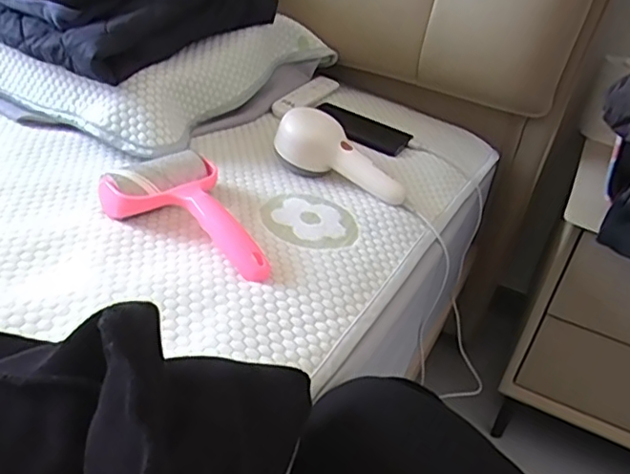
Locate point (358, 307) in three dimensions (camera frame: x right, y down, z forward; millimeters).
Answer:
(40, 64, 545)

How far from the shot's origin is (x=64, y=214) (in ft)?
1.955

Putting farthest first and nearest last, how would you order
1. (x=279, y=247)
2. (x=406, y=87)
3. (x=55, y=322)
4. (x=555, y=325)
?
1. (x=406, y=87)
2. (x=555, y=325)
3. (x=279, y=247)
4. (x=55, y=322)

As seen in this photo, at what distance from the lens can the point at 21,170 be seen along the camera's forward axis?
657 mm

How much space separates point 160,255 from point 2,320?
144mm

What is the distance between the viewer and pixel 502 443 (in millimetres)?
1046

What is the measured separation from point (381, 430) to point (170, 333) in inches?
7.21

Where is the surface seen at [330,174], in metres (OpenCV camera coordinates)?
(0.019, -0.075, 0.711)

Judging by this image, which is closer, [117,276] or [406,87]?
[117,276]

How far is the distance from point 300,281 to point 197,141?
1.017ft

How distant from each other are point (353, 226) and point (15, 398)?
418 mm

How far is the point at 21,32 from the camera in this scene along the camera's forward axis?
2.334 feet

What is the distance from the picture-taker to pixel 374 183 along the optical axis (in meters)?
0.691

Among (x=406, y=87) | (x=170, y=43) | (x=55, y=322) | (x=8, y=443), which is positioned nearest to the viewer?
(x=8, y=443)

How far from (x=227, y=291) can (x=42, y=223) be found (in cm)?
20.7

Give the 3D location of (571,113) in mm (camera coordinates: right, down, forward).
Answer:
(412, -199, 959)

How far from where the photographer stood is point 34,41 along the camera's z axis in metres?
0.701

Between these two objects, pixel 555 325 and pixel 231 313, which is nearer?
pixel 231 313

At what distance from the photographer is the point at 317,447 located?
39.4cm

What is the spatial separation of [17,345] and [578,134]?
0.908m

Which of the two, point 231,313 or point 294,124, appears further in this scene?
point 294,124

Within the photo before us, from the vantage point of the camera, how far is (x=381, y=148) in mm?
818

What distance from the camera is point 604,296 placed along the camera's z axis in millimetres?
801
